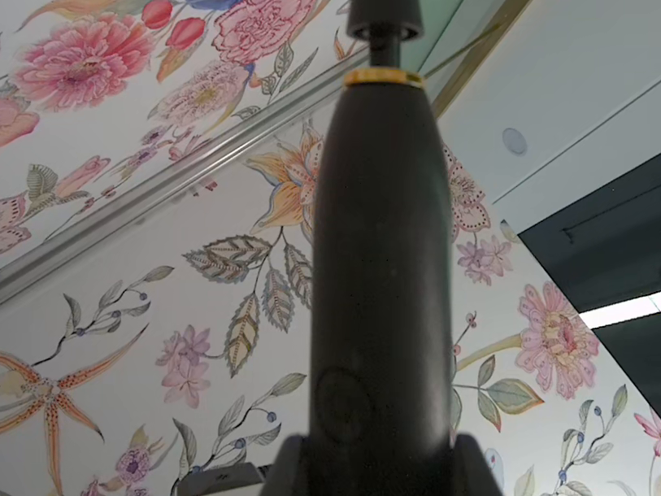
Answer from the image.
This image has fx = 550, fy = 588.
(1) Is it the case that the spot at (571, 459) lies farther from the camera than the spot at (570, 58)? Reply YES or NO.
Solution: NO.
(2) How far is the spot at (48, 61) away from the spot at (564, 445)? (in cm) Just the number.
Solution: 82.9
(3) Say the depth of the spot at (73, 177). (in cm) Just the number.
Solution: 66.4
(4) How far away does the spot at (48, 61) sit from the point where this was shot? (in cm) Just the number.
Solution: 46.3
